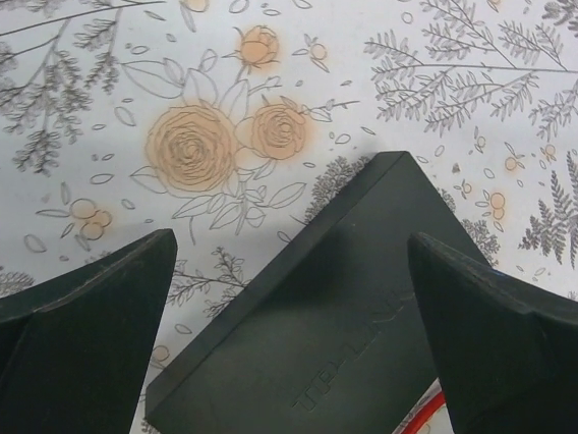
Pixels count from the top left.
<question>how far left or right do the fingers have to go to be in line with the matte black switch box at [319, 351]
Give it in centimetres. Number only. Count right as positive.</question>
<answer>1.1</answer>
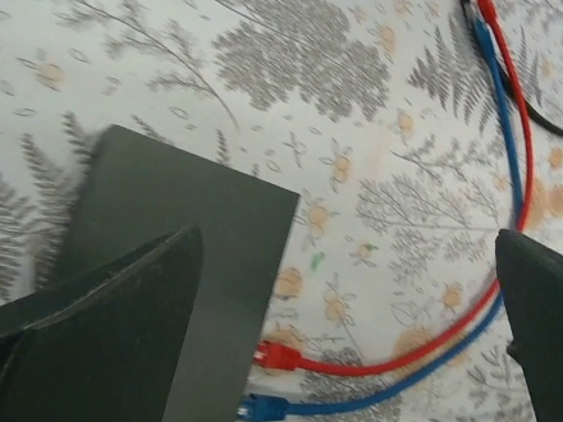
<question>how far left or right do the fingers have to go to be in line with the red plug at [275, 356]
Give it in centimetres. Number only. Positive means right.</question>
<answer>-4.0</answer>
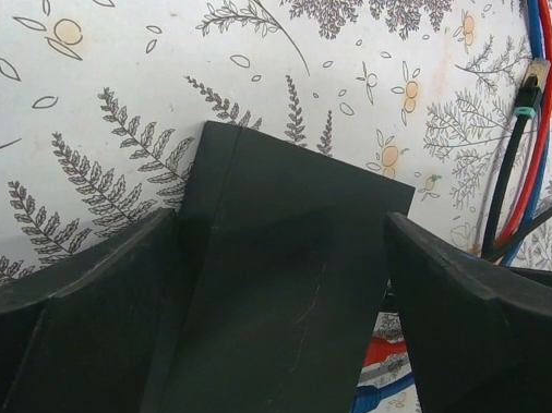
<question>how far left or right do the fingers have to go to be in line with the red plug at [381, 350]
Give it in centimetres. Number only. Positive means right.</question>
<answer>5.2</answer>
